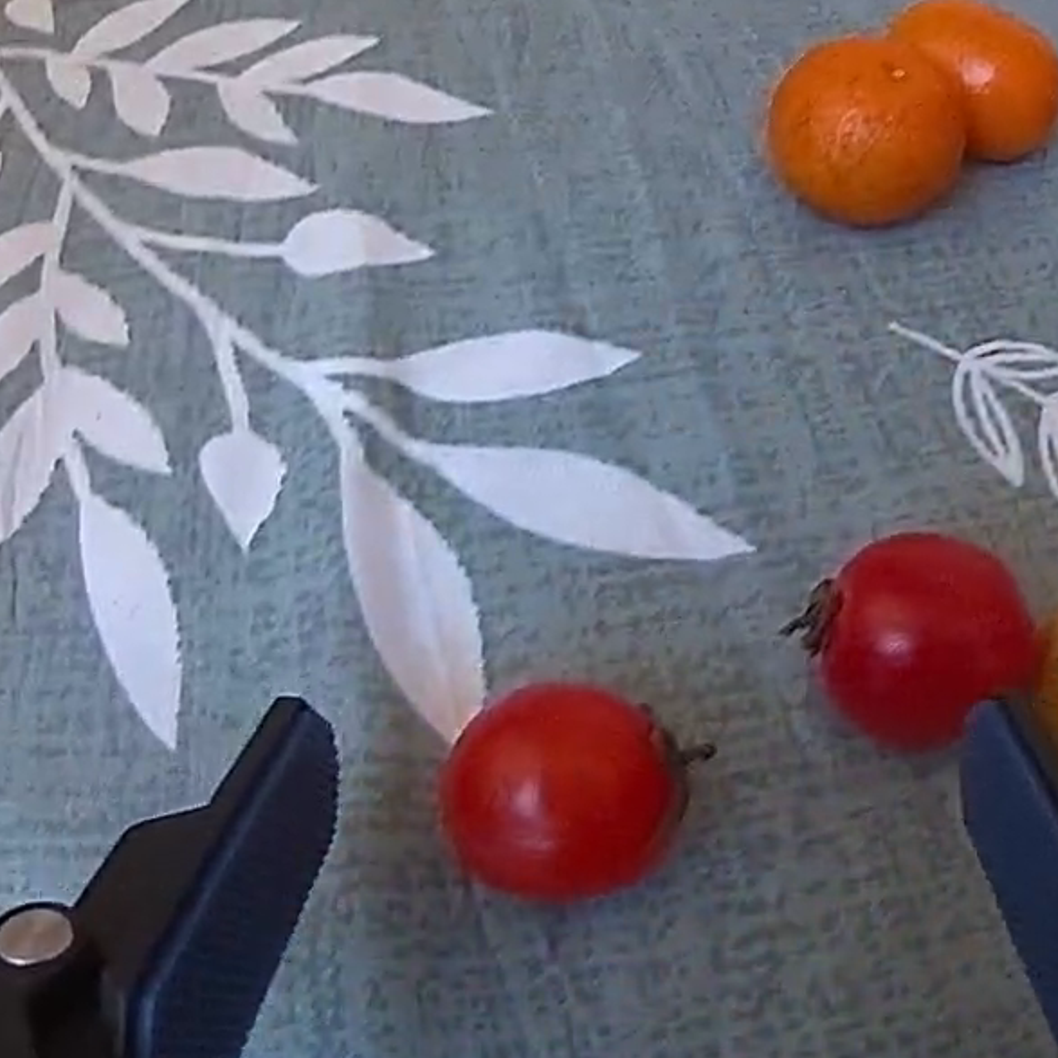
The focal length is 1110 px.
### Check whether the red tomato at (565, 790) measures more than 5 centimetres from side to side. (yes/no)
no

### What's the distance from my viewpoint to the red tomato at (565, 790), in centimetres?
11.5 centimetres

